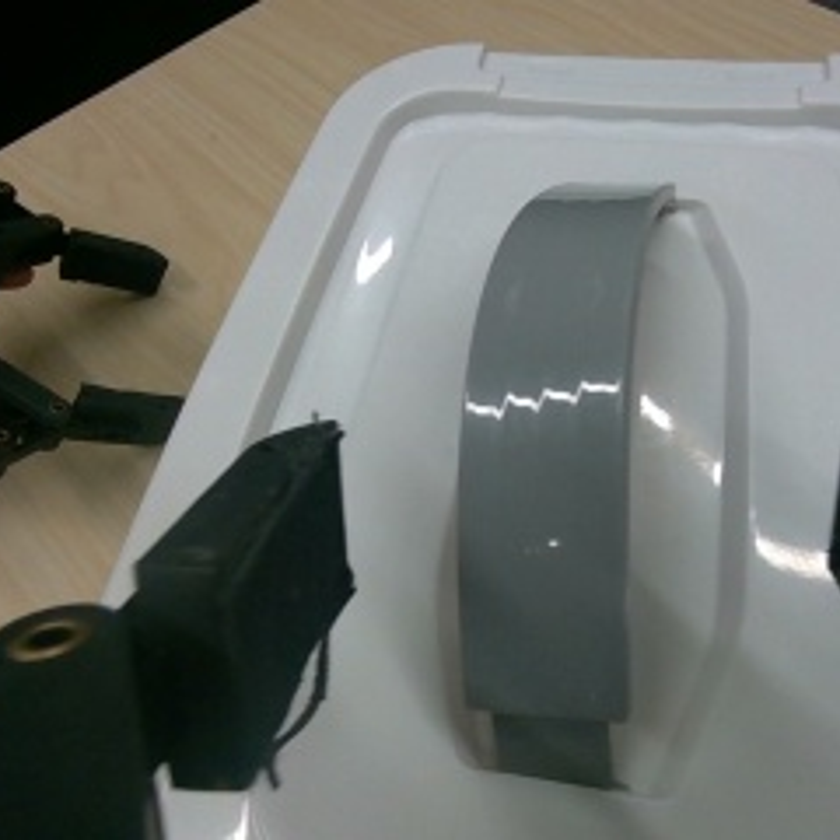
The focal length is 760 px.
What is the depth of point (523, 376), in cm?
11.4
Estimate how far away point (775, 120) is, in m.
0.204
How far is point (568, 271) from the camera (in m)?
0.123
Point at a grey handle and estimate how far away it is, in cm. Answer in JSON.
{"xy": [565, 474], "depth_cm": 10.8}
